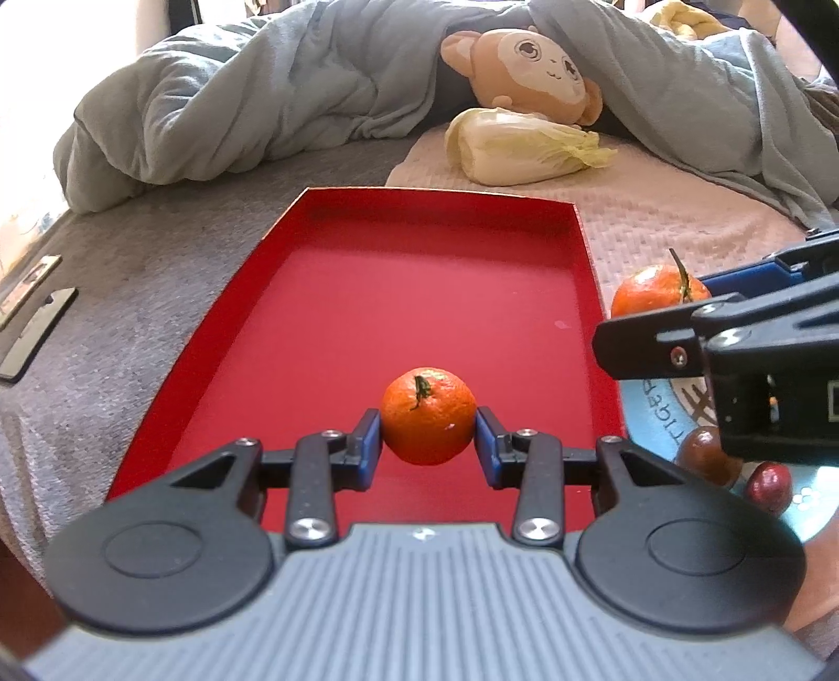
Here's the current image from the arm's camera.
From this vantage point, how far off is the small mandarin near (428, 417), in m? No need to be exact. 0.14 m.
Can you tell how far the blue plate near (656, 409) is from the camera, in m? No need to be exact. 0.20 m.
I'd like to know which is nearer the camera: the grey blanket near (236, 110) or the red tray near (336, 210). The red tray.
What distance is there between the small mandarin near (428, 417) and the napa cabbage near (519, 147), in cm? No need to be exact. 32 cm.
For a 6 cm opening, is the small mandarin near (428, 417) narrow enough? Yes.
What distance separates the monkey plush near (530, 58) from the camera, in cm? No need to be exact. 40 cm.
